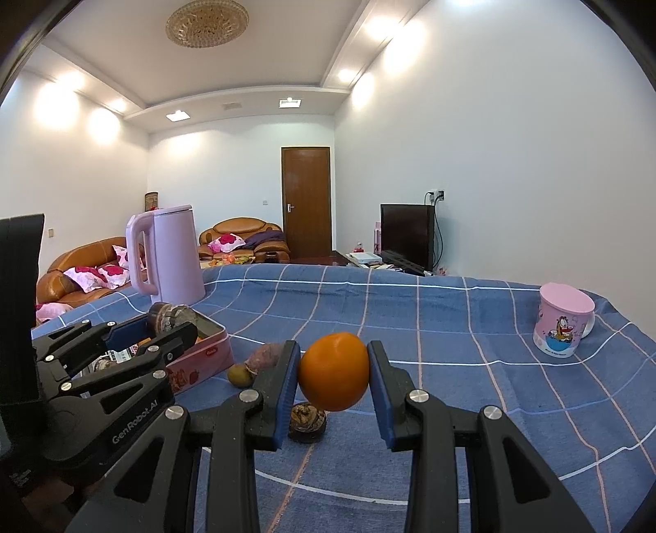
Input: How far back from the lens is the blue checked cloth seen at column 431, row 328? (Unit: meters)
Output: The camera is 0.37 m from the blue checked cloth seen at column 431, row 328.
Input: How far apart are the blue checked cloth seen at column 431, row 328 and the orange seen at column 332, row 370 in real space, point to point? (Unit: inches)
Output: I'd say 12 in.
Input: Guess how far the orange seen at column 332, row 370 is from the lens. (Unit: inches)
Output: Roughly 4 in from the viewpoint.
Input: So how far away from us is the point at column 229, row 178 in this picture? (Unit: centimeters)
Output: The depth is 385 cm.
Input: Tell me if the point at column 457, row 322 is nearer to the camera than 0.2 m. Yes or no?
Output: no
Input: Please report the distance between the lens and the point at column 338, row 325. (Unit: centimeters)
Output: Close to 39 cm.
